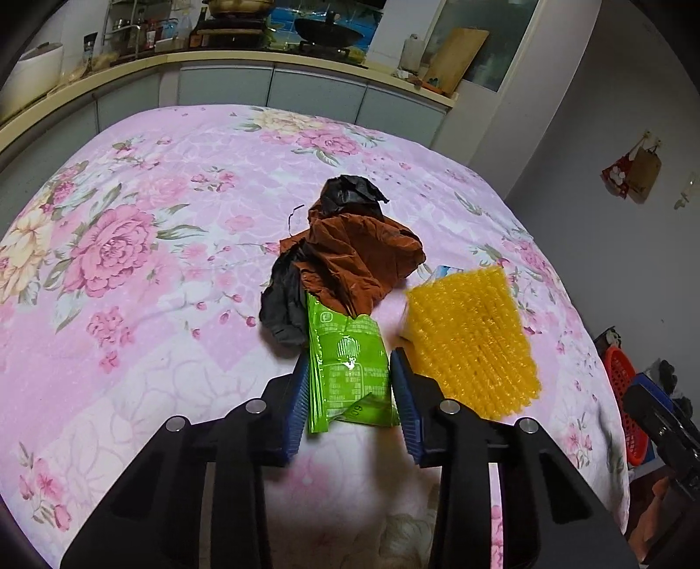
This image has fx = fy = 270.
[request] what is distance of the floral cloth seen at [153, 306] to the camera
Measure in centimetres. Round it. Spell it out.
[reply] Twelve centimetres
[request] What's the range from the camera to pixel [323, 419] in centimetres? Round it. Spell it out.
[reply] Ten centimetres
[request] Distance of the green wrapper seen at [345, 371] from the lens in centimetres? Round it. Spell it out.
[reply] Eleven centimetres
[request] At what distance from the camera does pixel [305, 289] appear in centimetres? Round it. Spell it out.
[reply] Thirteen centimetres
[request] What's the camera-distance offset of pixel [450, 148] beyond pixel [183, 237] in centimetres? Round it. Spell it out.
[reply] Eighty-one centimetres
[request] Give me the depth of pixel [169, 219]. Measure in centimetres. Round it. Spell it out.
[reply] Fifteen centimetres
